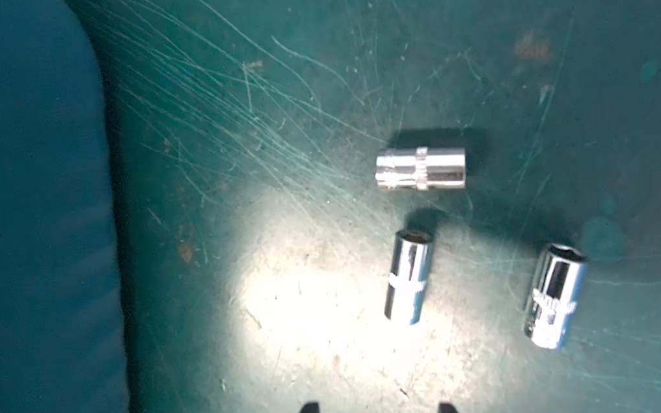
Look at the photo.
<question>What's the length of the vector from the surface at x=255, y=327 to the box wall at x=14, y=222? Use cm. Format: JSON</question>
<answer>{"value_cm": 7.9}</answer>
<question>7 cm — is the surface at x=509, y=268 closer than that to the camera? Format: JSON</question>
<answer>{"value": false}</answer>
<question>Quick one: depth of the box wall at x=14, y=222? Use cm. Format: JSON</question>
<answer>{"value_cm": 12.5}</answer>
